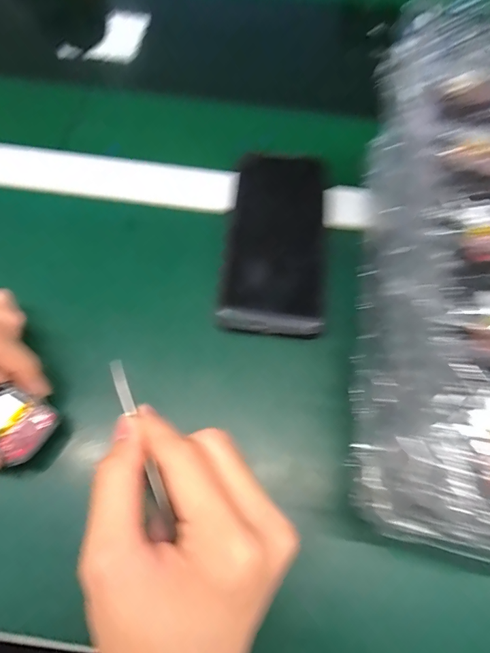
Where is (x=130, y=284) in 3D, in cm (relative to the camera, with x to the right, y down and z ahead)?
(-8.6, -3.1, 30.1)

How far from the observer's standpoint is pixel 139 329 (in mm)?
292

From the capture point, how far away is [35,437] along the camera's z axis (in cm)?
24.2

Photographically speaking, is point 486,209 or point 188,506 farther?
point 486,209

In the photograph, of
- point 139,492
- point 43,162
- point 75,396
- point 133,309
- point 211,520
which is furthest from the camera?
point 43,162

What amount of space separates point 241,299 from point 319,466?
12.5cm

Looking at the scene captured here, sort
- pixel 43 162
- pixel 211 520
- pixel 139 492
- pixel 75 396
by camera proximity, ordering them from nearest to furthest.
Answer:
pixel 211 520 < pixel 139 492 < pixel 75 396 < pixel 43 162

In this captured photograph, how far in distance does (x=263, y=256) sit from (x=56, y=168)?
207mm

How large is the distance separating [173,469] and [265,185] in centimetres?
24.3

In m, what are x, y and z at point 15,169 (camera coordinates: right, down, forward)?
(-0.206, -0.140, 0.360)

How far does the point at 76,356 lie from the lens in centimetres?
28.2

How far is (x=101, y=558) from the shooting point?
167 millimetres

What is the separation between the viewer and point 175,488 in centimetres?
17.1

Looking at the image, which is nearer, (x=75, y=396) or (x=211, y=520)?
(x=211, y=520)

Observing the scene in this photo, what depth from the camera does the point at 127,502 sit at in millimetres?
180

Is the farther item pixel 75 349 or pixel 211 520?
pixel 75 349

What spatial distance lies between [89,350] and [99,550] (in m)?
0.15

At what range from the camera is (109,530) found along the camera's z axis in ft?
0.56

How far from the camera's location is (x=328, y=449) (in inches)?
10.25

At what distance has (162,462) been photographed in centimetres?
18.0

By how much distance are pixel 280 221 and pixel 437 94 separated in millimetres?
131

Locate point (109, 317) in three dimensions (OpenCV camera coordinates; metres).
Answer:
(-0.098, -0.006, 0.293)

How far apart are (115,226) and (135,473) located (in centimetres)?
20.3
